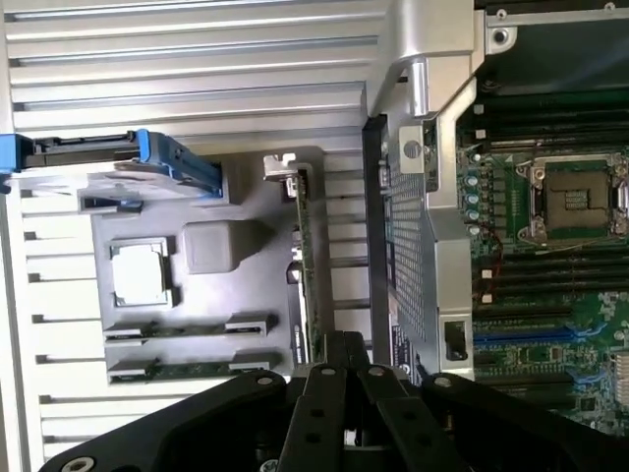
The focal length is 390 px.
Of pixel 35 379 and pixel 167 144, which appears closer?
pixel 167 144

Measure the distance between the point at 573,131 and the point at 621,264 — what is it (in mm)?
121

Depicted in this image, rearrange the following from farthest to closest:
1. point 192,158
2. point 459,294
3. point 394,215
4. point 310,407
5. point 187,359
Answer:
1. point 187,359
2. point 394,215
3. point 192,158
4. point 459,294
5. point 310,407

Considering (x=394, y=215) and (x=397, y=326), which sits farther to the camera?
(x=397, y=326)

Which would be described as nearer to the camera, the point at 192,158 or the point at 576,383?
the point at 192,158

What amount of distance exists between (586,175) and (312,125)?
0.789 feet

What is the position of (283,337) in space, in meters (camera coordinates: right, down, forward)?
(-0.028, 0.090, 0.358)

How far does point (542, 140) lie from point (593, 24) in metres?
0.157

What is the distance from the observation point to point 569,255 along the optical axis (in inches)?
13.02

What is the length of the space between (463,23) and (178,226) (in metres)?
0.277

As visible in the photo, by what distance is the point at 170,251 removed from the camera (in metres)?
0.355

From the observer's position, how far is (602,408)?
0.340 m

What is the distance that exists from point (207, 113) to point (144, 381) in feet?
0.807

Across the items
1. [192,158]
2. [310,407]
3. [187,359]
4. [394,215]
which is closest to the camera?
[310,407]

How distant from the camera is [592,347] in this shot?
0.336 m

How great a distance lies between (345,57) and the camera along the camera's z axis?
34.7 centimetres

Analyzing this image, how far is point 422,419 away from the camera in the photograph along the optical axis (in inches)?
3.25

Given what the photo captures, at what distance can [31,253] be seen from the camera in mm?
367

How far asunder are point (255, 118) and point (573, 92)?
275 mm

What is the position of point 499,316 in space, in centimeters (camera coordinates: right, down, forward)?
(16.2, 6.6, 33.5)

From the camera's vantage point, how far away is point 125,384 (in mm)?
337

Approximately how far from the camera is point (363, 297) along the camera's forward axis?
359mm

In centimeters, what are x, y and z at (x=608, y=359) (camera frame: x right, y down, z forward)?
(25.9, 10.4, 33.6)
